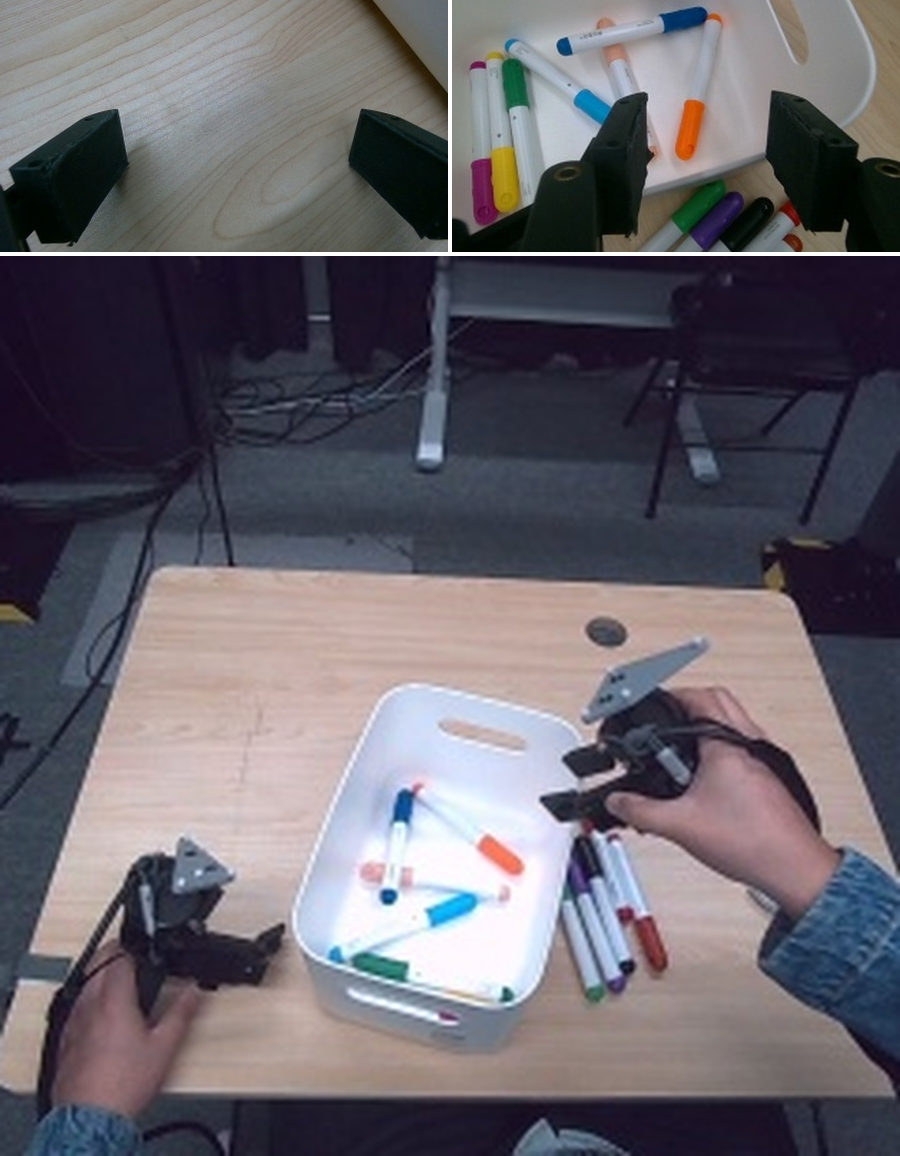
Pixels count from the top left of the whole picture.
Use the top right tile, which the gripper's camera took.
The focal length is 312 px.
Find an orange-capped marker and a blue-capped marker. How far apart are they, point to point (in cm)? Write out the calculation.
Orange-capped marker: at (694, 101), depth ≈ 25.5 cm
Blue-capped marker: at (629, 30), depth ≈ 26.7 cm
Offset across the image ≈ 8.1 cm
Depth offset = 26.7 − 25.5 = 1.2 cm
Distance = √(offset across the image² + depth offset²) = √(8.1² + 1.2²) = 8.2 cm
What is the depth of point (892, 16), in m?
0.30
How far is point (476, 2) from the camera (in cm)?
23.5
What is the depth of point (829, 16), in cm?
14.5
